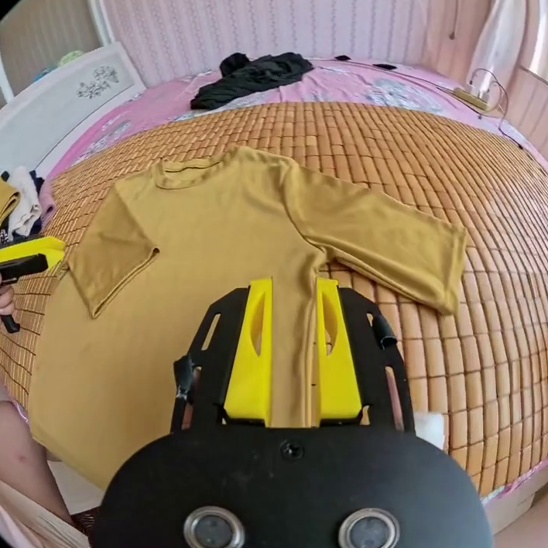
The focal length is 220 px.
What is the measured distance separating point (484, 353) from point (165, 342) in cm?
35.2

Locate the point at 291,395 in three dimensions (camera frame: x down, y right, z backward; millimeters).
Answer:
(109, 14, -178)

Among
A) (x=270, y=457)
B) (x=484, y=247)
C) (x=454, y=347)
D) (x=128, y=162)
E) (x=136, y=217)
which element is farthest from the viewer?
(x=128, y=162)

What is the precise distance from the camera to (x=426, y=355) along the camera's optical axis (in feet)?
0.563

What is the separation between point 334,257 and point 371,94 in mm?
657

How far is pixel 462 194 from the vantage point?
265mm

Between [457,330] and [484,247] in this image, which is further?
[484,247]

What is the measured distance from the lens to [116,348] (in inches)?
8.77

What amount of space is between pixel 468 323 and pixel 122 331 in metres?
0.408

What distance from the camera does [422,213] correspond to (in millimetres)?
254

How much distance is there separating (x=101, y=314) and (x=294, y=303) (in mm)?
264

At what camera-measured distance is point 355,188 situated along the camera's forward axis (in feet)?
0.952

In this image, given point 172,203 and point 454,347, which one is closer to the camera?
point 454,347

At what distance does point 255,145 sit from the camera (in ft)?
1.265

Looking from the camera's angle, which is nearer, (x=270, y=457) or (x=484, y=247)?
(x=270, y=457)

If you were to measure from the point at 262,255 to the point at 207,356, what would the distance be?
0.618ft

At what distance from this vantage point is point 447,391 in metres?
0.150

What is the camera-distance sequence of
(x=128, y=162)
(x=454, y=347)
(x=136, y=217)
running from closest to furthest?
(x=454, y=347), (x=136, y=217), (x=128, y=162)

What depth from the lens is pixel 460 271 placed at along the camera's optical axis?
205 millimetres

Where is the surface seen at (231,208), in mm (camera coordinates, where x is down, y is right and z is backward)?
(-94, -63, -305)

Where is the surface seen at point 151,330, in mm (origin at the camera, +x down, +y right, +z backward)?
(65, -144, -228)

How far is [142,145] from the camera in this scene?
1.649ft

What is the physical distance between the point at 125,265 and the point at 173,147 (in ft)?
1.113
